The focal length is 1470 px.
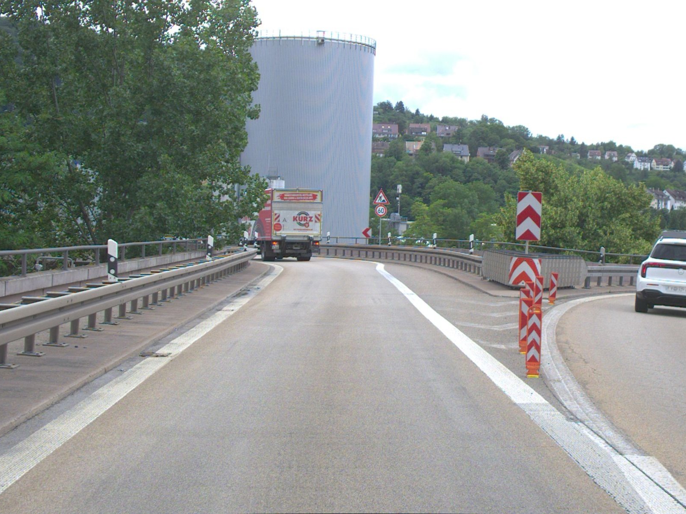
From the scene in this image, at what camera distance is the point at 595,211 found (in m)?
62.0

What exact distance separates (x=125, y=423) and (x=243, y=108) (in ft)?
115

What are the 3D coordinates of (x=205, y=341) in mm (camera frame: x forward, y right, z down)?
(19473, -1823, 1112)

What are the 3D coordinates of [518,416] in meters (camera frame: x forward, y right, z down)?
(12.11, 1.45, 1.30)

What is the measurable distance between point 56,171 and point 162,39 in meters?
5.86

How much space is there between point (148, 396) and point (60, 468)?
391cm

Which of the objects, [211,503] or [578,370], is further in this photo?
[578,370]

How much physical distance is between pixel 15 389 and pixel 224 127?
3336 centimetres

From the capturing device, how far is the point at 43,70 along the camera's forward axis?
4585 centimetres

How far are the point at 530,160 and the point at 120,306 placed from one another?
154 feet

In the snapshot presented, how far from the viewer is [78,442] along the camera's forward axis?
33.7 feet

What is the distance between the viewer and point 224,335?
67.5ft

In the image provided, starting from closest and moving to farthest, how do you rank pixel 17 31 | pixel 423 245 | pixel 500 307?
pixel 500 307
pixel 17 31
pixel 423 245

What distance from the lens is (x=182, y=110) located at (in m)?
44.1

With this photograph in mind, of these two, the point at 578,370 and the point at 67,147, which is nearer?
the point at 578,370

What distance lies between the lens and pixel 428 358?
17.7 meters

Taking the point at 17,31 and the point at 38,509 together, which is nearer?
the point at 38,509

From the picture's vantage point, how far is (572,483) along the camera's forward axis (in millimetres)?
8834

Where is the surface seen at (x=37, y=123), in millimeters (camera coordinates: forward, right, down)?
(44128, -9182, -3995)

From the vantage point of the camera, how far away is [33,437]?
10379 millimetres

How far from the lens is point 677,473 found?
937 centimetres

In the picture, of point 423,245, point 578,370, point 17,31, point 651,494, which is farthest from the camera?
point 423,245

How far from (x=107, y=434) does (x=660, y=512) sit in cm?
428
